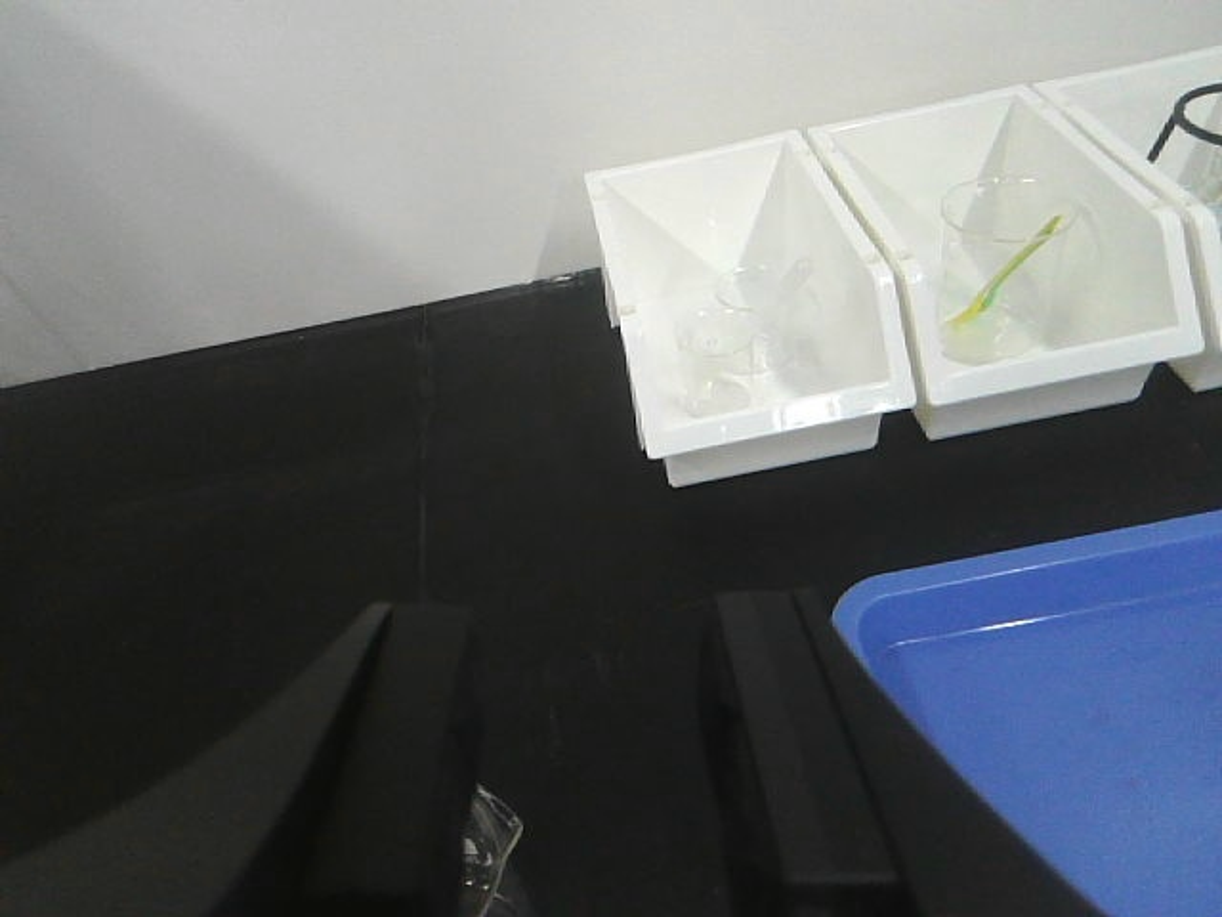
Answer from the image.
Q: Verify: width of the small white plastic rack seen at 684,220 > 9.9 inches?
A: No.
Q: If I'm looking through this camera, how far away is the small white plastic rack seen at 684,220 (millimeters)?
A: 679
